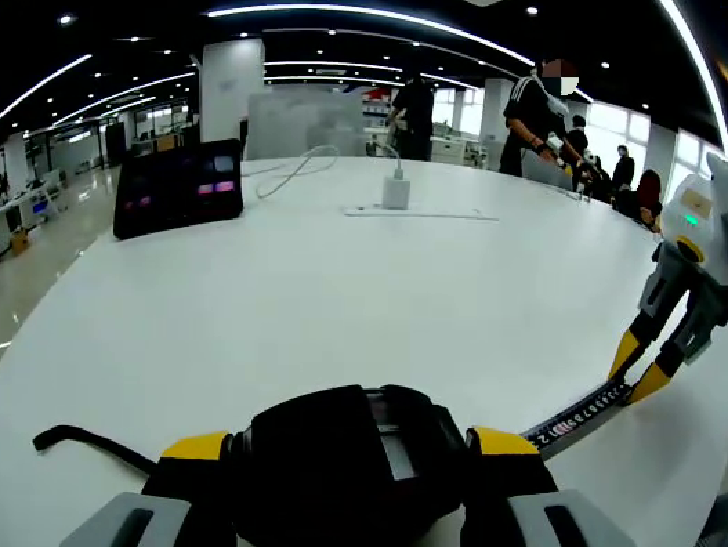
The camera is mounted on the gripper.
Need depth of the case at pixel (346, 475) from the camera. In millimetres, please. 62 mm
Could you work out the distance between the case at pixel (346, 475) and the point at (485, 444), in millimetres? 49 mm
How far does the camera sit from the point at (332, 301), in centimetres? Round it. 26 cm
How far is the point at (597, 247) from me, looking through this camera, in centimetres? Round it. 50 cm
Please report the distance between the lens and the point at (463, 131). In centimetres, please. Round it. 537 cm
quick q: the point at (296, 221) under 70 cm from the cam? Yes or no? yes
